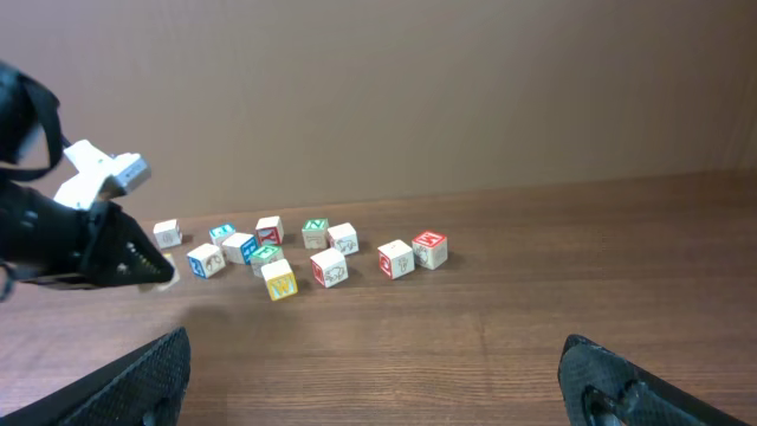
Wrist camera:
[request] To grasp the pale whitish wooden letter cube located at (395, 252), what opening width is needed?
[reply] Close to 40 mm.
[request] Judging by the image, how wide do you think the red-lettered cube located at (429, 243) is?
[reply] Just about 38 mm.
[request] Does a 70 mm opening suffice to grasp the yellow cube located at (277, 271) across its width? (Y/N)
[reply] Y
